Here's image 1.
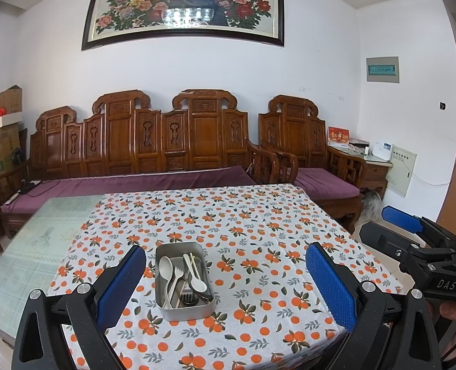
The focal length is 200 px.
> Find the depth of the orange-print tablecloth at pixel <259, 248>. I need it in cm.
about 58.4 cm
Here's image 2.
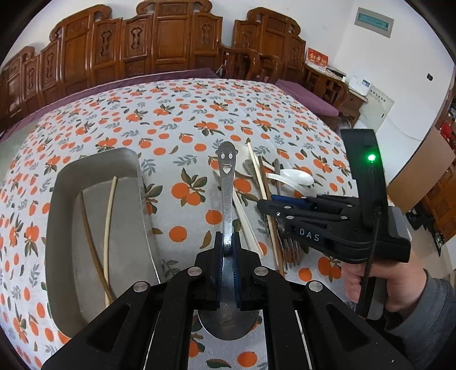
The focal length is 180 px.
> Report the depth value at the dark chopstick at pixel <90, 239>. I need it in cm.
about 16.1 cm
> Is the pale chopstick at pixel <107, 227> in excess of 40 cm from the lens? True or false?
false
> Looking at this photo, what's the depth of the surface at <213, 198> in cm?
about 23.4 cm
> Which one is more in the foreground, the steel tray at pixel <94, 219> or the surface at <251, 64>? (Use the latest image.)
the steel tray at pixel <94, 219>
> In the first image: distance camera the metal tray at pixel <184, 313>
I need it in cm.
about 33.0 cm
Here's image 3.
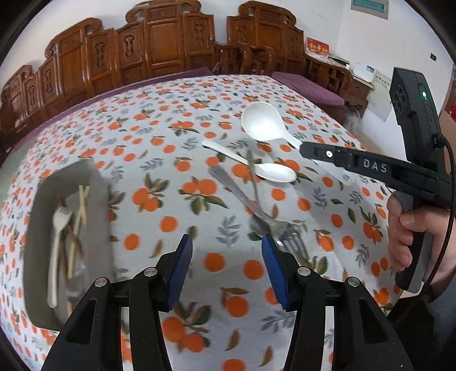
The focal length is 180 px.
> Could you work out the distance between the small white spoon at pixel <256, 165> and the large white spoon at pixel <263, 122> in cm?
about 6.3 cm
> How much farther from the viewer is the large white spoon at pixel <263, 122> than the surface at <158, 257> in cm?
about 5.8 cm
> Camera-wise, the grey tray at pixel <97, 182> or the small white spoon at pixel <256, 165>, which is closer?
the grey tray
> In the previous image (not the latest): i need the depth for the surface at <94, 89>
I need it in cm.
about 70.8 cm
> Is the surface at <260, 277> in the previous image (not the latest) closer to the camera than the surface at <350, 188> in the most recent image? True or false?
true
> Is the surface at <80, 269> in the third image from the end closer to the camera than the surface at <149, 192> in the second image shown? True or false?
false
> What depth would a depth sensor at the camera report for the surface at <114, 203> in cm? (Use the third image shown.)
about 20.1 cm
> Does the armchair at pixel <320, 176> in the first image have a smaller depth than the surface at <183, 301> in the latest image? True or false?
false
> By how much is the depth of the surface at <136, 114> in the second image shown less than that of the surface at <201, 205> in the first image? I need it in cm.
48.3 cm
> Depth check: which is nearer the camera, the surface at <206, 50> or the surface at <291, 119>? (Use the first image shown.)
the surface at <206, 50>
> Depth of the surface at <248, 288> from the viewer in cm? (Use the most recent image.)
about 15.3 cm
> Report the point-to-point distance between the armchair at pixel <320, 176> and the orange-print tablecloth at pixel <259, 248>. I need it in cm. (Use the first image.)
about 117.3 cm
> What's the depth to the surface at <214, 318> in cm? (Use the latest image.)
about 13.3 cm
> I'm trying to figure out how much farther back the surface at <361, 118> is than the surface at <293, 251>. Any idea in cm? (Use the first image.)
about 125.7 cm
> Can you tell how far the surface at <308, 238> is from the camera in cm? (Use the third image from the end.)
about 63.1 cm
